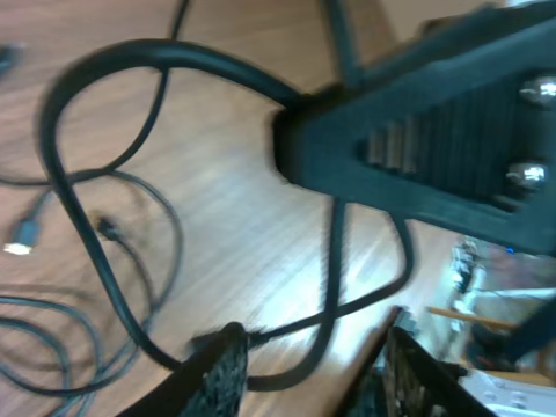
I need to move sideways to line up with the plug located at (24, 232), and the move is 10 in to the left.
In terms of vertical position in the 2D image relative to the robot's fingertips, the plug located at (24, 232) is further up.
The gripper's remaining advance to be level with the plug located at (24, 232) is 8 in.
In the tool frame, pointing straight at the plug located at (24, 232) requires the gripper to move down.
